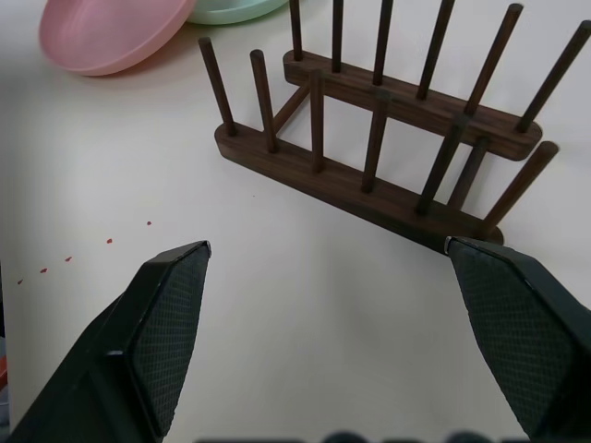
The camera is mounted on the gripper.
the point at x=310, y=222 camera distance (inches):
9.4
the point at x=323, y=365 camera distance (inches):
7.7
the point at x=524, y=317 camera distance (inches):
2.8
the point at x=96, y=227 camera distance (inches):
9.9
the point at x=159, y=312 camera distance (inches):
2.7
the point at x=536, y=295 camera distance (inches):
2.7
